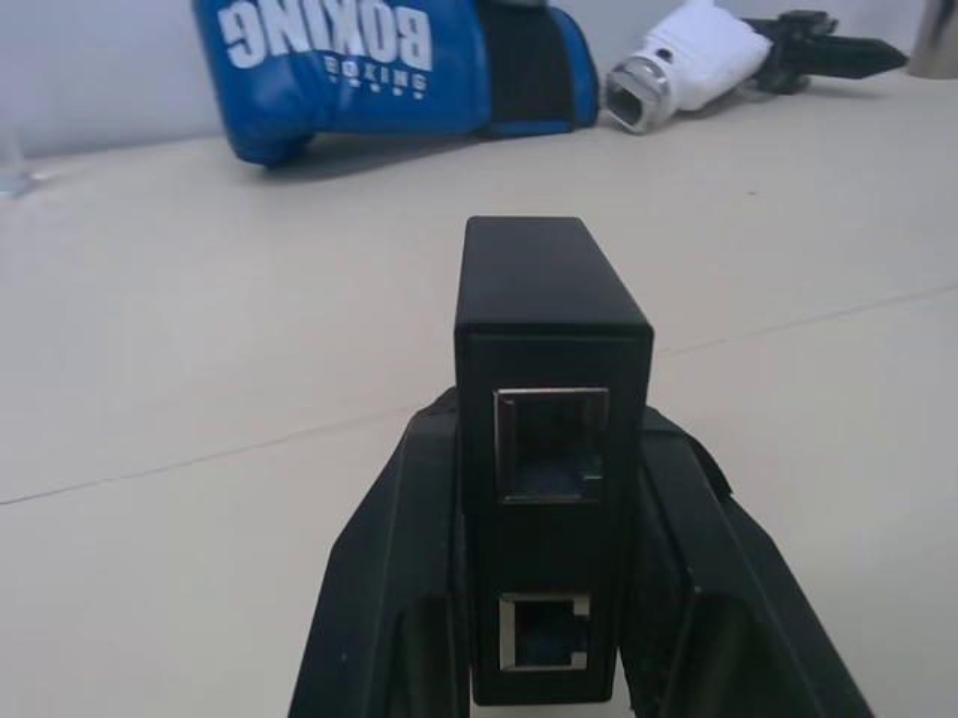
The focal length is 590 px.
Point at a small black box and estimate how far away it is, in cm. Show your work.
Pixel: (554, 337)
Opposite edges: (460, 460), (638, 460)
Apparent span = 638 - 460 = 178 px
Real span ≈ 2.0 cm
Distance from the camera = focal length × real span / apparent span = 590 × 2.0 / 178 = 6.6 cm
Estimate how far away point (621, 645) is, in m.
0.07
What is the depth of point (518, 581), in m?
0.07
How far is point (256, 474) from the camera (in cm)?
18.0
